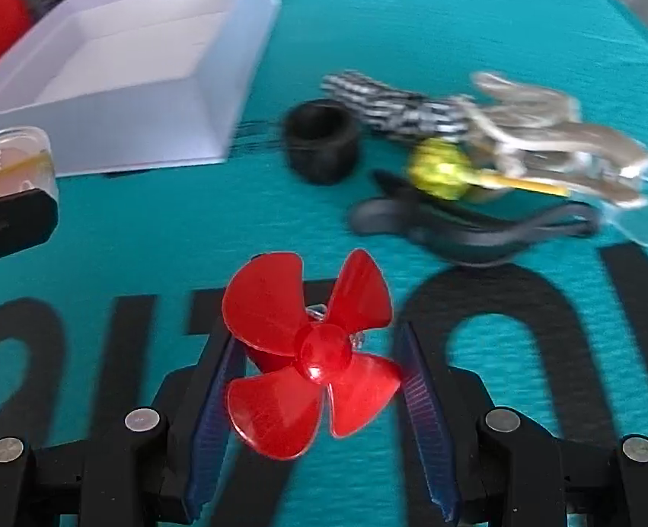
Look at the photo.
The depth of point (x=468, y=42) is 0.30 metres.
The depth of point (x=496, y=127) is 0.18 metres.
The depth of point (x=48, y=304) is 0.21 metres.
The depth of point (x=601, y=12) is 0.30 metres.
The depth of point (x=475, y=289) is 0.19 metres.
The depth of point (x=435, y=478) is 0.08 metres.
